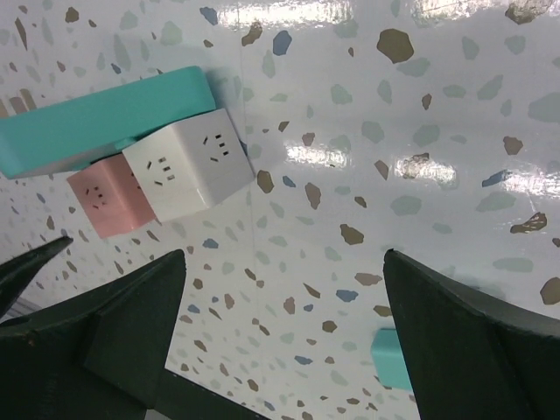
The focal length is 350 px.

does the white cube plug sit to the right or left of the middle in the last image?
left
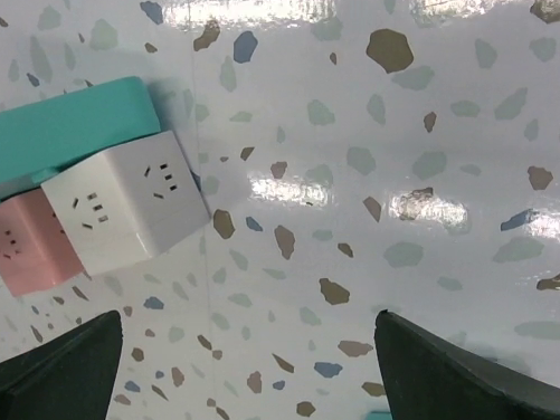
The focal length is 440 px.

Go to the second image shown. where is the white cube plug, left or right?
left
